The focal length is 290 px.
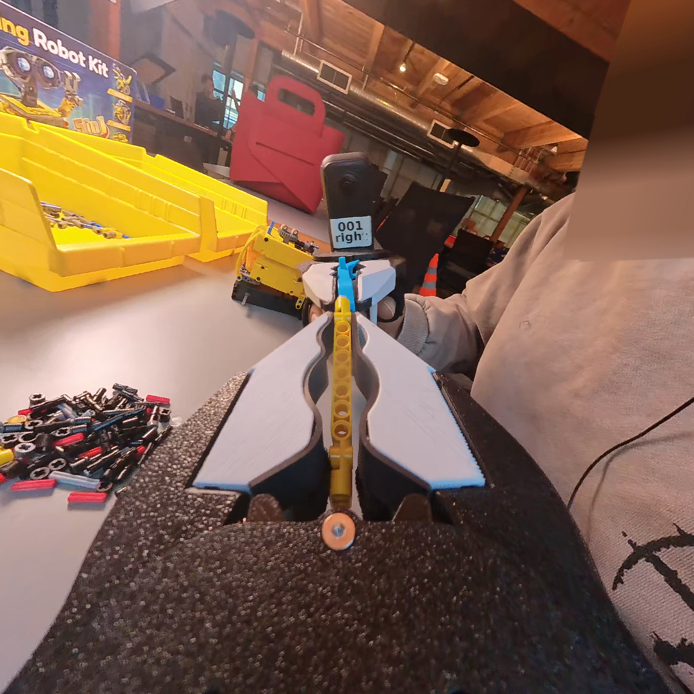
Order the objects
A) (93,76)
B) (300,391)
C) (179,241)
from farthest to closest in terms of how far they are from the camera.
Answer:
1. (93,76)
2. (179,241)
3. (300,391)

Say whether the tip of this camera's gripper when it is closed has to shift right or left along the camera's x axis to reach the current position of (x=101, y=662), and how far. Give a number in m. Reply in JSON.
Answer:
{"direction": "left", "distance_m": 0.032}

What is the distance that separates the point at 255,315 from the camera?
401mm

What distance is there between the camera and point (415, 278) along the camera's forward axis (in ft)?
3.81

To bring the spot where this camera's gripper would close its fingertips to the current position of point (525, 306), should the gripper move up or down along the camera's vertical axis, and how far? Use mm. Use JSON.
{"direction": "up", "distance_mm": 26}

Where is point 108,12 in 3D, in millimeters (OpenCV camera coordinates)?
(-390, -549, 478)

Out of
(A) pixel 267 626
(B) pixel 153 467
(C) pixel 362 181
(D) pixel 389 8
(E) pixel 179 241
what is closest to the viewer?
(A) pixel 267 626

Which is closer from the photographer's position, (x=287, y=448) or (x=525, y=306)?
(x=287, y=448)

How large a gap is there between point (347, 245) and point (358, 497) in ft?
0.76

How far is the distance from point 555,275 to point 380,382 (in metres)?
0.27

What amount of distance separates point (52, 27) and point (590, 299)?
0.76m

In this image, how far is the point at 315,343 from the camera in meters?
0.11

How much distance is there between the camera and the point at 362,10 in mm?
2890

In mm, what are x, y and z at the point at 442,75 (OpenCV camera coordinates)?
(1560, -4423, 4734)

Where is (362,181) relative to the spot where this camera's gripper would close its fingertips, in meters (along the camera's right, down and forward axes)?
(0.013, -0.133, 0.108)

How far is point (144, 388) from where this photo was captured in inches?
9.13

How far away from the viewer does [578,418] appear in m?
0.21

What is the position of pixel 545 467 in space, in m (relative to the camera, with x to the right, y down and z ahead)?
(0.149, 0.091, 0.219)

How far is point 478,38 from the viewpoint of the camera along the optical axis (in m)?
2.98

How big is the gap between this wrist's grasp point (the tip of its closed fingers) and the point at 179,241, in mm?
350

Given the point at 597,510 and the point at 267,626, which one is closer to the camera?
the point at 267,626

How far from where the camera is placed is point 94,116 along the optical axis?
498 mm

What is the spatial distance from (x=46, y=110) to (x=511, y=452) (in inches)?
28.58

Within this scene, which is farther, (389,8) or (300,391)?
(389,8)

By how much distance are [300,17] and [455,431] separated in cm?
735.0

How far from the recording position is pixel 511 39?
9.755 ft

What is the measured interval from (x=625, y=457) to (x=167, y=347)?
0.36m
